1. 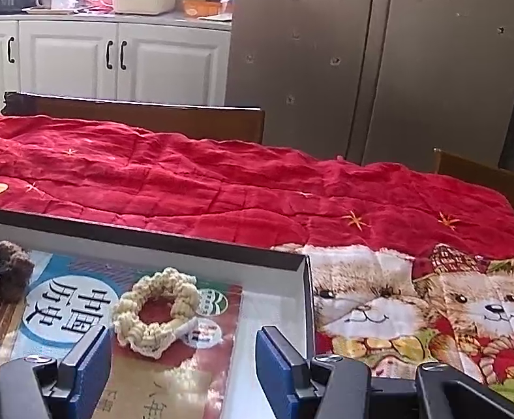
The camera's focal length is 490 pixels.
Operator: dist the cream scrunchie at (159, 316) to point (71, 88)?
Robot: 1.72 metres
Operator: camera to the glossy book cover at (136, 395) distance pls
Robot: 0.27 metres
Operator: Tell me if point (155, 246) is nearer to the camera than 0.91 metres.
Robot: Yes
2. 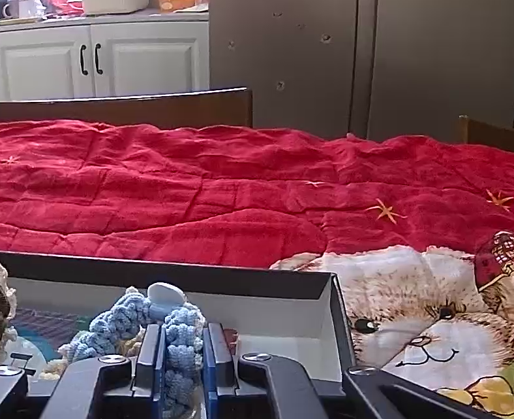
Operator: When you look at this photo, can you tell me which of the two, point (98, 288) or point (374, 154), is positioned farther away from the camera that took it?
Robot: Point (374, 154)
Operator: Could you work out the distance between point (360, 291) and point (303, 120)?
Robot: 1.08 metres
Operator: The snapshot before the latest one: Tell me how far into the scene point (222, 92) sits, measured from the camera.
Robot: 1.77 metres
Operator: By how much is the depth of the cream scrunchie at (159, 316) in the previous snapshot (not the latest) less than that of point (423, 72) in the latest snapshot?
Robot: 0.91 metres
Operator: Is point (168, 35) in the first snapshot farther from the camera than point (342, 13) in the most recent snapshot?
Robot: Yes
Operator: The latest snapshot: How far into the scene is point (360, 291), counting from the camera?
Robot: 0.28 metres
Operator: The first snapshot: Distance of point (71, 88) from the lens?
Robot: 1.80 metres
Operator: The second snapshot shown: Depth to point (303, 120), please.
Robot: 1.32 metres
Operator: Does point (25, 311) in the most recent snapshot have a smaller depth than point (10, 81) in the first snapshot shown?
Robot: Yes
